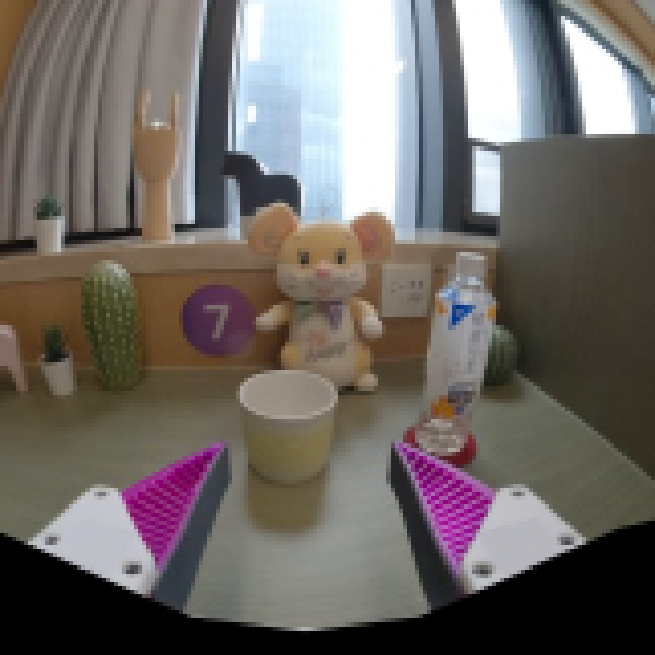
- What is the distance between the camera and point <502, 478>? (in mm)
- 323 millimeters
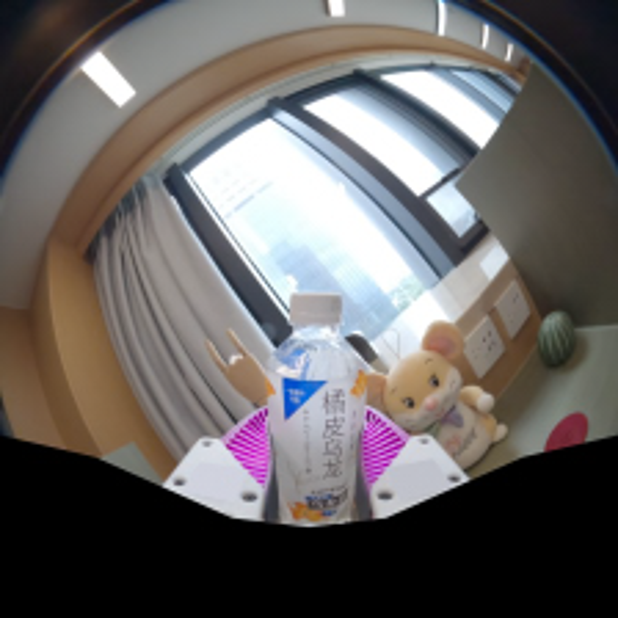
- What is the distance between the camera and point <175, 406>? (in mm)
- 674 millimeters
